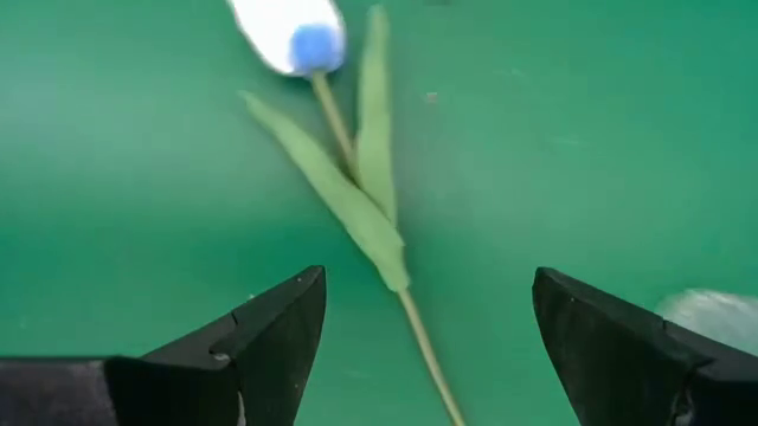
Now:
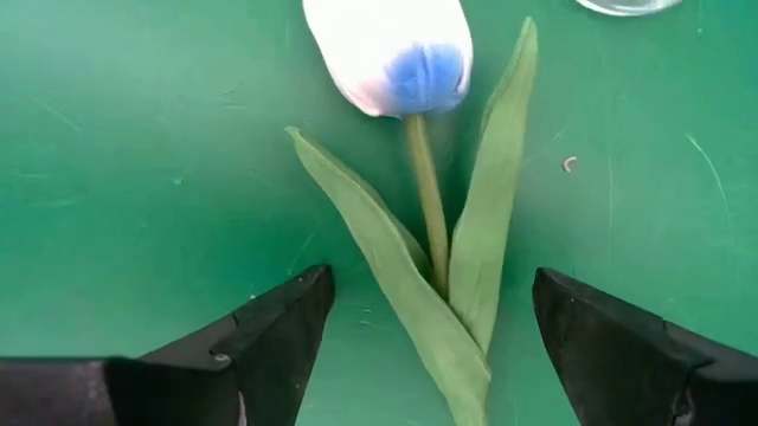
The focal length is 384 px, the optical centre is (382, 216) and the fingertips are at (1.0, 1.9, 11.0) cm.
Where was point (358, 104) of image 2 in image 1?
[277, 70]
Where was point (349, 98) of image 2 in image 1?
[272, 67]
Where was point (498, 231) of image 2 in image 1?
[381, 137]
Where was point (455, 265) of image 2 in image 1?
[361, 164]
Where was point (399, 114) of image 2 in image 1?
[304, 72]
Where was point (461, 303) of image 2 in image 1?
[369, 186]
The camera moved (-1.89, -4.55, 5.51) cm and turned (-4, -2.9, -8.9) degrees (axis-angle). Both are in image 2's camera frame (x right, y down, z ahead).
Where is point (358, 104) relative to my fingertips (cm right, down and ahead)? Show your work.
Match in image 1: (277, 70)
Lens distortion: small
With the camera's turn undone = (277, 70) rotated by (4, 2.9, 8.9) degrees = (321, 27)
Disparity in y = 27 - 104 = -77 px
Pixels from centre = 27 - 216 = -189 px
Depth = (focal length * move down - pixels from centre * move ahead) / disparity = (384 * (-4.55) - (-189) * 5.51) / (-77) = (-1747.2 - (-1041.39)) / (-77) = -705.81 / (-77) = 9.2 cm
Right of the camera = (x - centre x) * depth / focal length = (358 - 382) * 9.2 / 384 = -0.6 cm
Down from the camera = (y - centre y) * depth / focal length = (104 - 216) * 9.2 / 384 = -2.7 cm
Offset = (right, down, depth) - fingertips = (-0.6, -2.7, 9.2) - (1.0, 1.9, 11.0) = (-1.6, -4.6, -1.8) cm
Between the fingers? no
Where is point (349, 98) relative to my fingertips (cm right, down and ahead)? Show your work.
Match in image 1: (272, 67)
Lens distortion: small
With the camera's turn undone = (272, 67) rotated by (4, 2.9, 8.9) degrees = (316, 23)
Disparity in y = 23 - 98 = -75 px
Pixels from centre = 23 - 216 = -193 px
Depth = (focal length * move down - pixels from centre * move ahead) / disparity = (384 * (-4.55) - (-193) * 5.51) / (-75) = (-1747.2 - (-1063.43)) / (-75) = -683.77 / (-75) = 9.1 cm
Right of the camera = (x - centre x) * depth / focal length = (349 - 382) * 9.1 / 384 = -0.8 cm
Down from the camera = (y - centre y) * depth / focal length = (98 - 216) * 9.1 / 384 = -2.8 cm
Offset = (right, down, depth) - fingertips = (-0.8, -2.8, 9.1) - (1.0, 1.9, 11.0) = (-1.8, -4.7, -1.9) cm
Between the fingers? no
